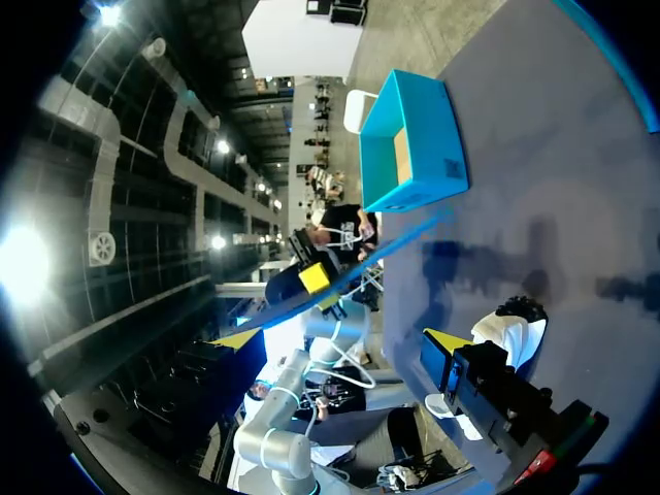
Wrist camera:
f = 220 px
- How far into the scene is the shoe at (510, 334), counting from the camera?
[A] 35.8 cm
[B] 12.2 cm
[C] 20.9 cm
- [C]
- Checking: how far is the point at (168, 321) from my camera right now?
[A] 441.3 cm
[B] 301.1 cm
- [A]
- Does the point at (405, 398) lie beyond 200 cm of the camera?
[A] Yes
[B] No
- [B]
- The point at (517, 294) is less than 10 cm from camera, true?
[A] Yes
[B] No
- [B]
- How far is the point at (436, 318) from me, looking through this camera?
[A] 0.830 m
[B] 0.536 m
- [B]
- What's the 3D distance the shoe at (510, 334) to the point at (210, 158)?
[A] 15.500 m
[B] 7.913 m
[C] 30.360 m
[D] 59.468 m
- [B]
